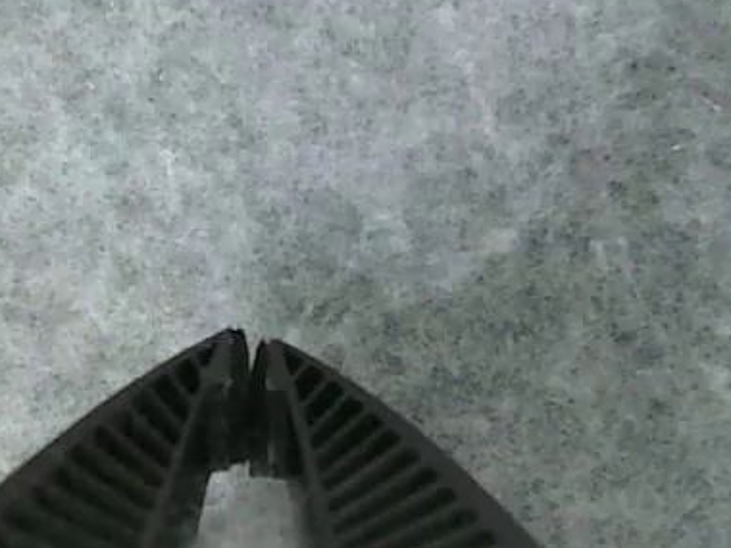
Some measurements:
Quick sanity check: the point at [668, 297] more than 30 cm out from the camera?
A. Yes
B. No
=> B
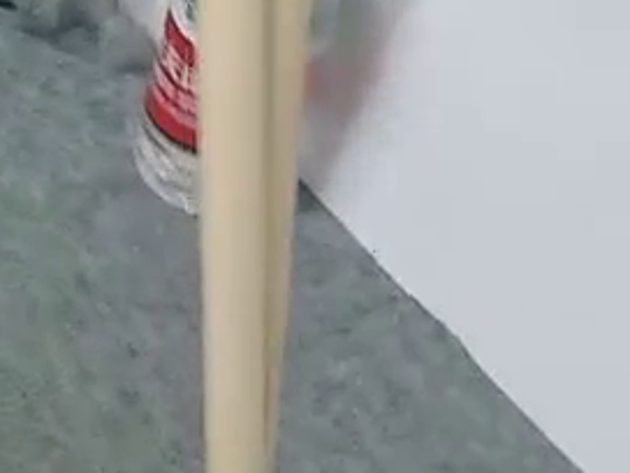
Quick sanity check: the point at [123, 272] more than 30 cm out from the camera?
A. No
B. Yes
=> B
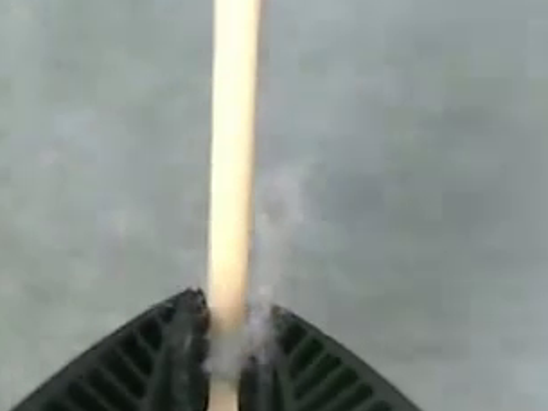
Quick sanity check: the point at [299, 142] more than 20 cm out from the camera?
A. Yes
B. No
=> A
